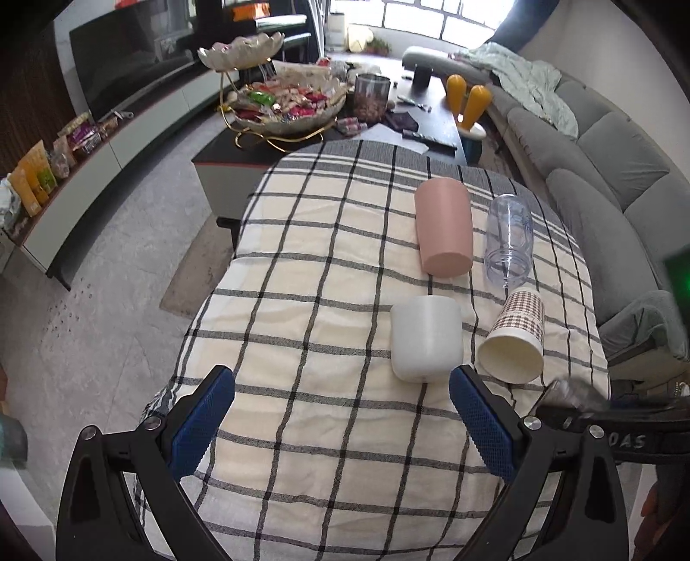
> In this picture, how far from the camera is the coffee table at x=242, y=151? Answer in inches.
Its depth is about 21.8in.
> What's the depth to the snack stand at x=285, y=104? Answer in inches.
Somewhere near 19.8in.
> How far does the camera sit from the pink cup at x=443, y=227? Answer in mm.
Depth: 267mm.
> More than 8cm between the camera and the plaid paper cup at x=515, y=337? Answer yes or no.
yes
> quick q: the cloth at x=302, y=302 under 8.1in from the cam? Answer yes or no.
no
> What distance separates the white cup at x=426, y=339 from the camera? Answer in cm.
Maybe 20.7cm.
